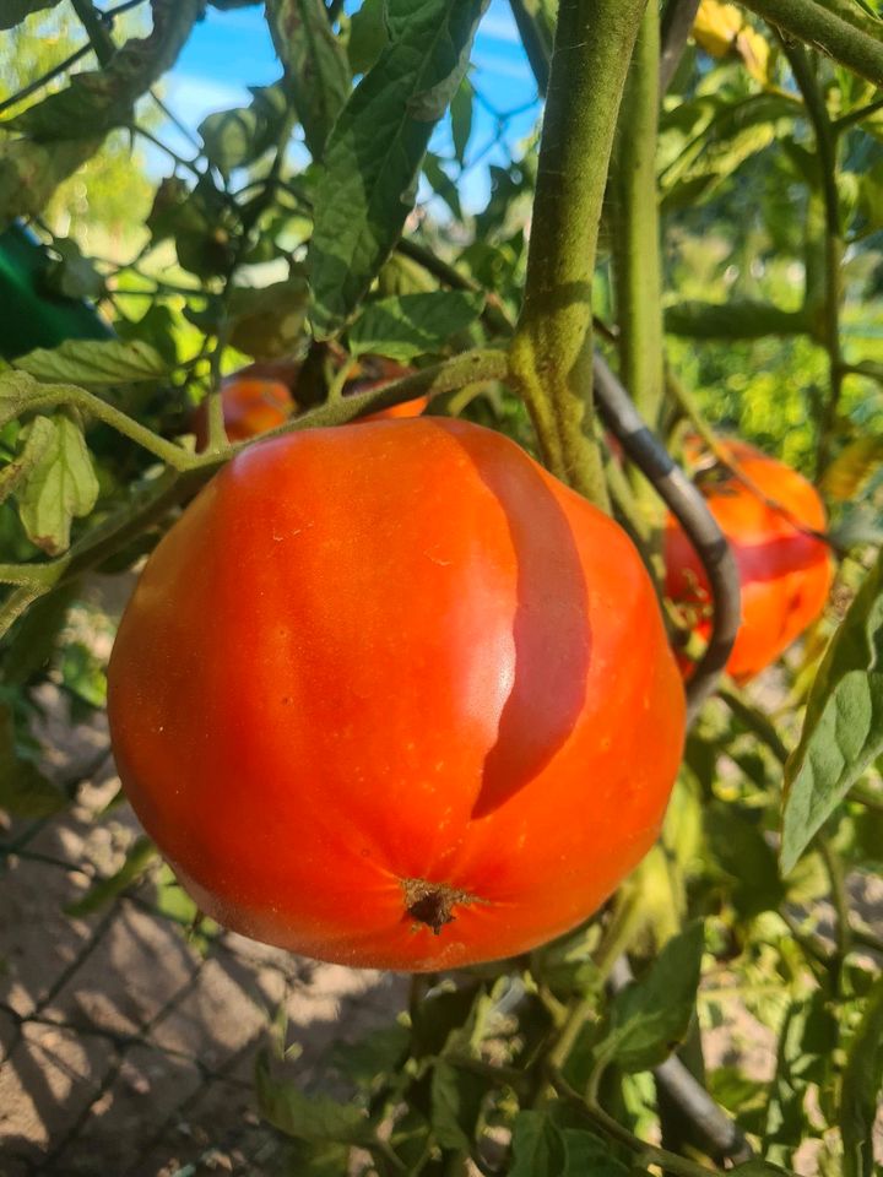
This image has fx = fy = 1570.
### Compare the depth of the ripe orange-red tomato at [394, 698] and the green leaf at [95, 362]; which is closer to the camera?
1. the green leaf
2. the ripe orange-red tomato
2

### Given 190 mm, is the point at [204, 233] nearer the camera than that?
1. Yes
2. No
2

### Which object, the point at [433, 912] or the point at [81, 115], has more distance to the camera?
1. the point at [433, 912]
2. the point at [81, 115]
2

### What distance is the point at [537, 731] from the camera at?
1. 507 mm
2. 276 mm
2

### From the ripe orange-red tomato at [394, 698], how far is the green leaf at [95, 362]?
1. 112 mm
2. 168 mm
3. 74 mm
1

